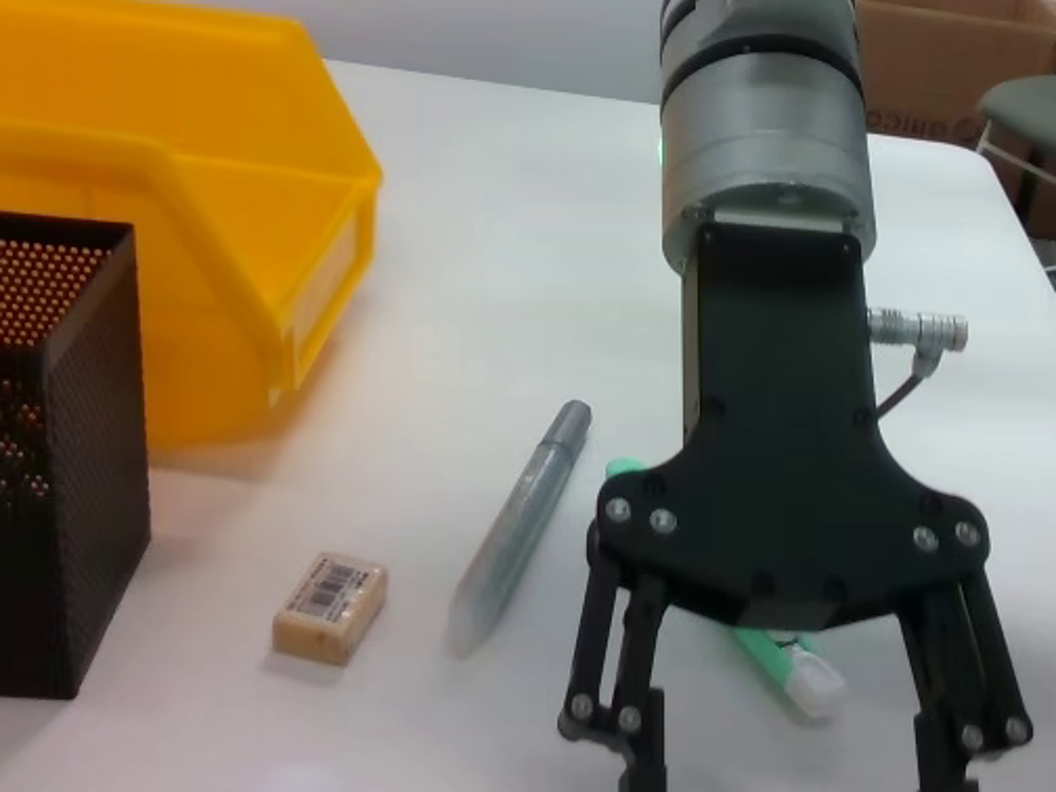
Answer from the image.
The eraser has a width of 24 millimeters.
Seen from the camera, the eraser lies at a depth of 373 millimeters.
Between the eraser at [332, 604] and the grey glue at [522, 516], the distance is 72 millimeters.
